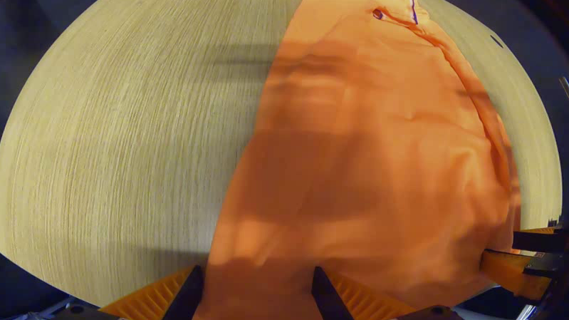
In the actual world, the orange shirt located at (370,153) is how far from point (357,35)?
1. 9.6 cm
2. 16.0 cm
2.
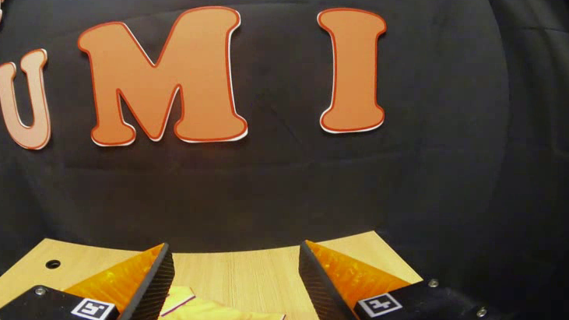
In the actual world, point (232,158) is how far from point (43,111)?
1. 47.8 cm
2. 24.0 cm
1.
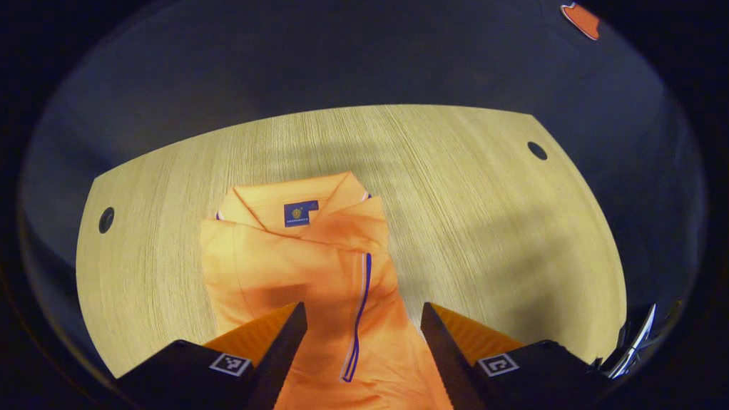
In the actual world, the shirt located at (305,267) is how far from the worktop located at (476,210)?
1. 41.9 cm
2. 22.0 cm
2.
